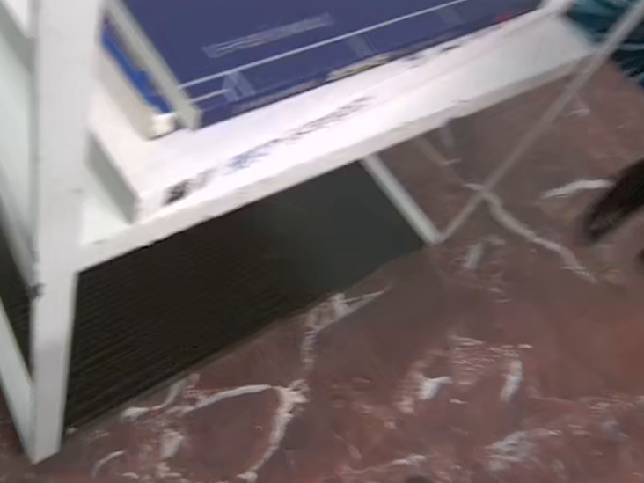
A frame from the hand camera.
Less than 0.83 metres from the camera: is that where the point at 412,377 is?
yep
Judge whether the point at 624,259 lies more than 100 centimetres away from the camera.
nope
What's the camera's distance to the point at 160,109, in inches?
6.2 inches
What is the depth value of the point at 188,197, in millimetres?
171 millimetres
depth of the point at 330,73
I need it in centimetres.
18.4 centimetres
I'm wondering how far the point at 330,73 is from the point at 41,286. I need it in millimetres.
105 millimetres
